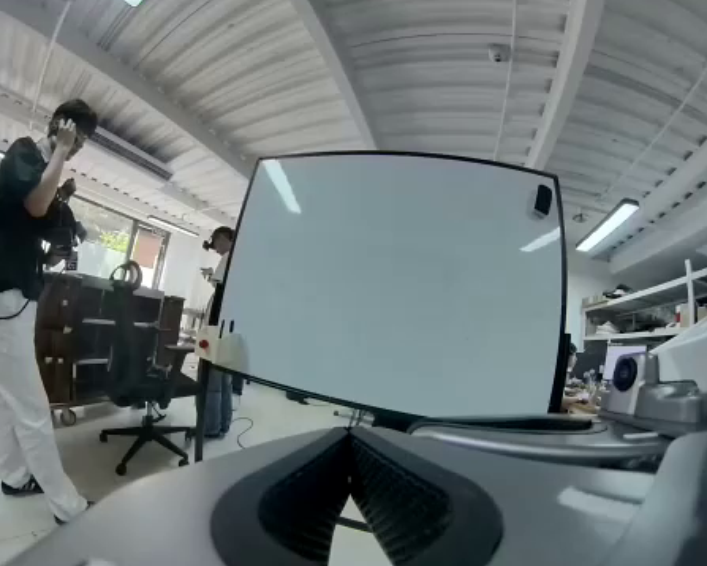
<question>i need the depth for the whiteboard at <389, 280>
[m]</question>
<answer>0.729 meters</answer>
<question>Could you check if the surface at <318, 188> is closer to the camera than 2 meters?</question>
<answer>yep</answer>
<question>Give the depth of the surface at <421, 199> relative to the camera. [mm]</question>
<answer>773 millimeters</answer>
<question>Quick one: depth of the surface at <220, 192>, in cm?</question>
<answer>359.3 centimeters</answer>
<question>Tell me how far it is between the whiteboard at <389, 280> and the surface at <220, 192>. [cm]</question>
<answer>397.5 centimeters</answer>
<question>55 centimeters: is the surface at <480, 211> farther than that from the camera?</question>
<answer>yep</answer>
